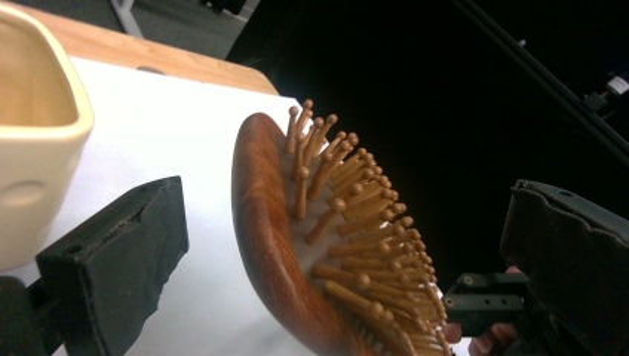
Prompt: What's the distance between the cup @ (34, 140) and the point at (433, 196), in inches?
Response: 42.8 in

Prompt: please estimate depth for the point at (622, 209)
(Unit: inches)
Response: 32.2 in

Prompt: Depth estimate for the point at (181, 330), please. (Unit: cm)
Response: 21.3 cm

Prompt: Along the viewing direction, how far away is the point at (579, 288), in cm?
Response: 6.9 cm

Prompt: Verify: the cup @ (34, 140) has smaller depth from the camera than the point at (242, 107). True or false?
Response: true

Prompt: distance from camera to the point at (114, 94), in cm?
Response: 30.8 cm

